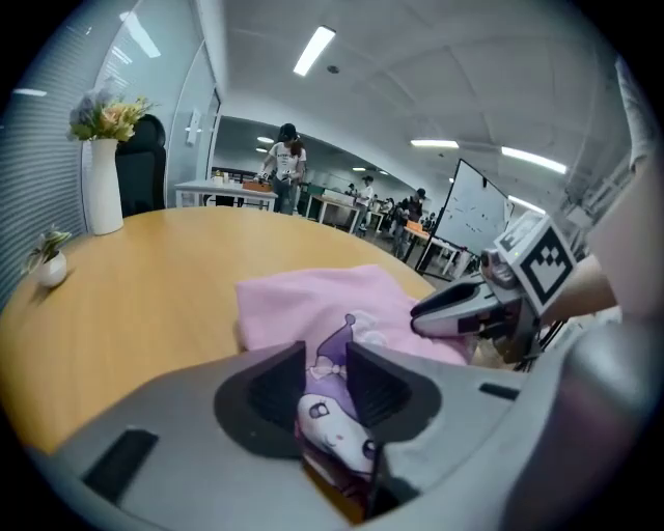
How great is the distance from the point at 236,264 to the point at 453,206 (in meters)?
1.951

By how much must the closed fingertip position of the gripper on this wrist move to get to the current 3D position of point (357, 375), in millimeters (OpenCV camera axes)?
(11, 20, -20)

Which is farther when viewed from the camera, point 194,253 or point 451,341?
point 194,253

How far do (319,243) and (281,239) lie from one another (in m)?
0.109

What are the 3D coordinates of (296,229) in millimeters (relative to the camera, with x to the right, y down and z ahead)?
(-114, -122, 524)

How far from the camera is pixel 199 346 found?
0.109m

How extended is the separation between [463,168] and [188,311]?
6.981 ft

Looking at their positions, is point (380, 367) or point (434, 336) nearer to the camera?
point (380, 367)

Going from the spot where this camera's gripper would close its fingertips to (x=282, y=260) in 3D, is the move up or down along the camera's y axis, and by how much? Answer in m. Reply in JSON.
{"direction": "up", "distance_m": 0.062}

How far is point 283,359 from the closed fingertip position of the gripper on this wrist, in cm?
4.6

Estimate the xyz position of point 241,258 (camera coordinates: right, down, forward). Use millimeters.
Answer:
(-162, -11, 265)

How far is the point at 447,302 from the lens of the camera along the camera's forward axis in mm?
185

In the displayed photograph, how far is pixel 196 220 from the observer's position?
0.383 metres

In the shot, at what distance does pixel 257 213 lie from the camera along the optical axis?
62.1 centimetres

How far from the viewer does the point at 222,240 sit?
312mm

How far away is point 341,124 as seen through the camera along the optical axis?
3.047 meters

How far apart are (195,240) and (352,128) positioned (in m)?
4.528

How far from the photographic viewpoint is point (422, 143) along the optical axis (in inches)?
114.22

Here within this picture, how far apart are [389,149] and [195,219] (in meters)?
5.102

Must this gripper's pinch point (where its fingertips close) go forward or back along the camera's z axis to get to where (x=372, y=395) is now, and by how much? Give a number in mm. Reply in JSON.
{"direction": "back", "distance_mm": 37}

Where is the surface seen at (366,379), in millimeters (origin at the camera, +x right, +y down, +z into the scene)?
(22, 68, 80)

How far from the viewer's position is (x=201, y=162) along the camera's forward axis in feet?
6.400

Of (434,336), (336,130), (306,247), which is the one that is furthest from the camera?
(336,130)

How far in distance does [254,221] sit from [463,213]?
1.987m

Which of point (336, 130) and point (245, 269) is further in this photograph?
point (336, 130)

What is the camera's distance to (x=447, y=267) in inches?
128.34

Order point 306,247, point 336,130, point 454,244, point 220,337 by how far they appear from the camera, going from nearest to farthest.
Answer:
point 220,337 < point 306,247 < point 454,244 < point 336,130
